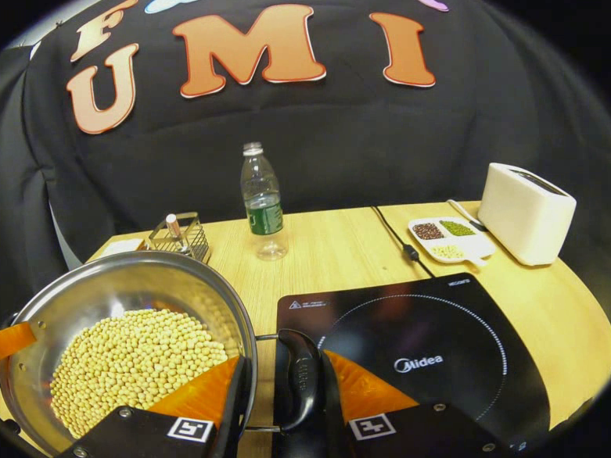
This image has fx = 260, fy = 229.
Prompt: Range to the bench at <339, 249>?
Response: About 461 millimeters.

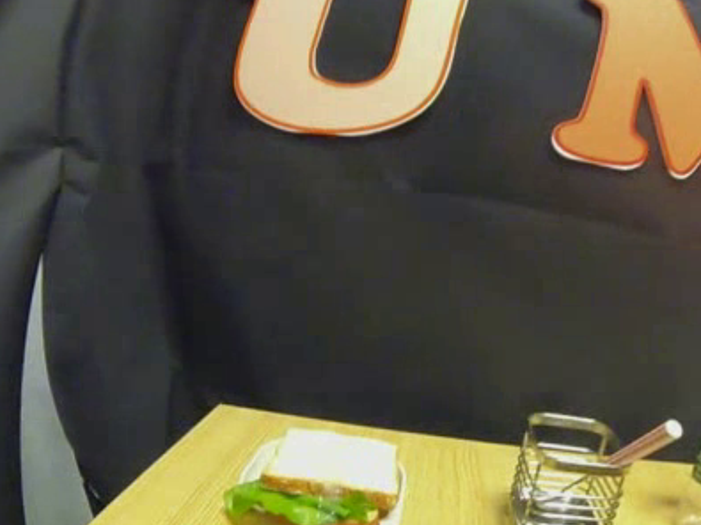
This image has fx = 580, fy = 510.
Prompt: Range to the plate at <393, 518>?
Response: About 401 millimeters.

